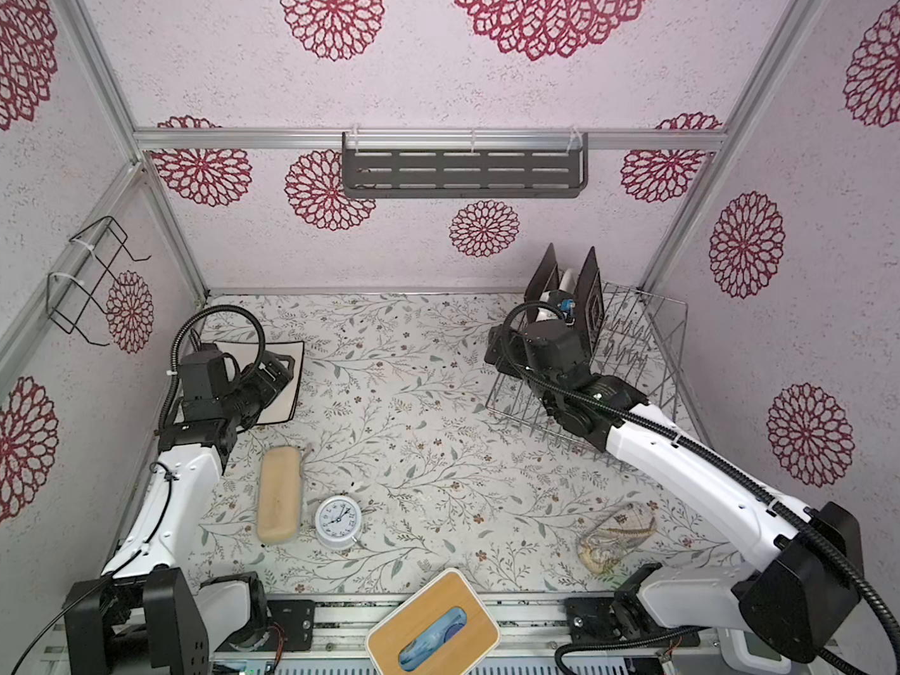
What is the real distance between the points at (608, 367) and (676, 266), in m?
0.34
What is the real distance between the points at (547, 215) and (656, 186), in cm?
24.0
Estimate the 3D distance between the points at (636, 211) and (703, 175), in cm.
14.5
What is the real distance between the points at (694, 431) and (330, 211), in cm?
92.9
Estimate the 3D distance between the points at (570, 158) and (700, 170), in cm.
31.3
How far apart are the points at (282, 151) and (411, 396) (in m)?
0.58
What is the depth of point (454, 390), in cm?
105.0
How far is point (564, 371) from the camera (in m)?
0.58
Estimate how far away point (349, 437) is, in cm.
97.6
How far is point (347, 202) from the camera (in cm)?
108.3
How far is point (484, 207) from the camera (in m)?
1.10
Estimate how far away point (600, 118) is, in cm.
93.7
